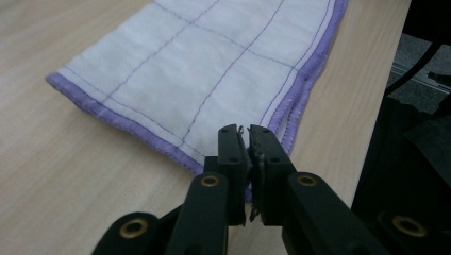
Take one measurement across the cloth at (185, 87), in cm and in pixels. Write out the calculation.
True span ≈ 15.7 cm
Endpoints: (54, 87), (311, 87)
Span in the image = 311 - 54 = 257 px
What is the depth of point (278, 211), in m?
0.077
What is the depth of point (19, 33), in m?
0.158
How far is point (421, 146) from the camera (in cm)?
22.9
